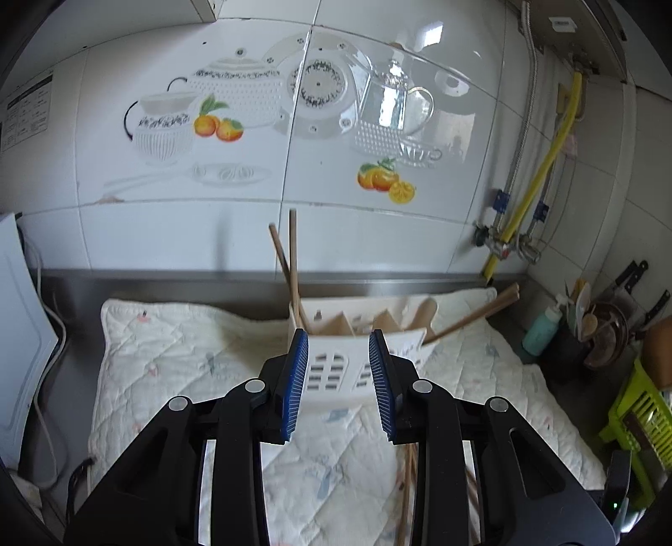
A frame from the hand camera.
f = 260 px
(1) Tell me the distance between the camera and the point at (252, 417). (in millimeters) Format: JSON
Solution: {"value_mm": 65}
(2) Calculate the distance from the point at (408, 109) to the point at (425, 94). (in millimeters) Format: JSON
Solution: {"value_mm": 41}
(3) Camera distance of the point at (408, 109) (millimeters)? Format: JSON
Solution: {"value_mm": 306}
